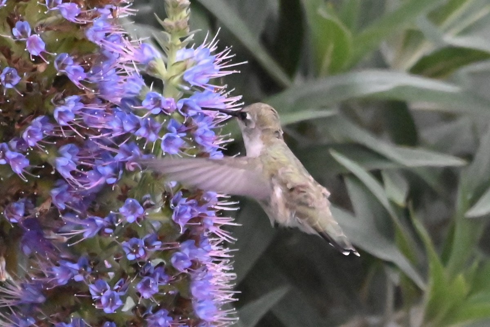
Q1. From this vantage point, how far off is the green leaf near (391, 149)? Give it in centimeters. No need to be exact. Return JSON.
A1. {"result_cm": 47}

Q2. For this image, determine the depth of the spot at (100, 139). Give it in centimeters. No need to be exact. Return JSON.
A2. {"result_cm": 32}

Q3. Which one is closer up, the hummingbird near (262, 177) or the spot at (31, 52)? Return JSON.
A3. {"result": "spot at (31, 52)"}

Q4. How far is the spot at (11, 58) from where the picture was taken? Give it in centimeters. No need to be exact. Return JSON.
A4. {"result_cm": 32}

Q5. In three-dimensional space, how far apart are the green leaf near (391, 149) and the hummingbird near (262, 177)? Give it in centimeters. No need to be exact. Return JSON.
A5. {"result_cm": 12}

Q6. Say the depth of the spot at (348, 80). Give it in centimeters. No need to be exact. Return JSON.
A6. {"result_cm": 46}

